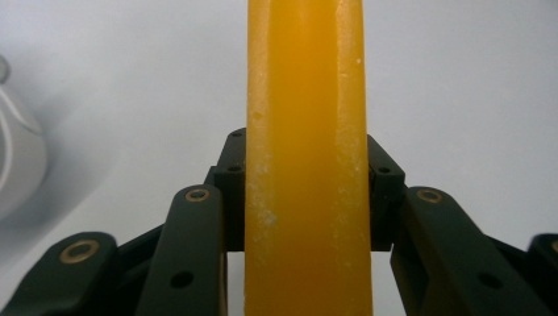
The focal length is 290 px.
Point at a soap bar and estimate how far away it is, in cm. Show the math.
Pixel: (307, 244)
Opposite edges: (246, 158), (366, 158)
Size in pixels = 366 − 246 = 120 px
Physical size ≈ 3.2 cm
Distance = focal length × physical size ÷ size in pixels = 290 × 3.2 ÷ 120 = 7.7 cm
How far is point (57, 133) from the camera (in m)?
0.192
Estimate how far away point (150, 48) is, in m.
0.211
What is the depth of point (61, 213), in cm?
18.2
